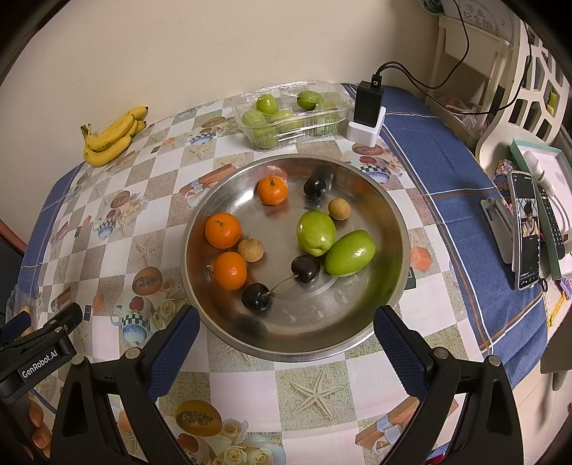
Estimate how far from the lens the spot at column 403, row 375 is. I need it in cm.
7.0
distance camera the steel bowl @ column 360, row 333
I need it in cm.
16.0
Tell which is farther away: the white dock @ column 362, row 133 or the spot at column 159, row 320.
white dock @ column 362, row 133
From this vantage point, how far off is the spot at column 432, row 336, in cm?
17.3
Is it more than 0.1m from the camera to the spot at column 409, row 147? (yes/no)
yes
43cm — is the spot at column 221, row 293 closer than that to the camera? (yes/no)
yes
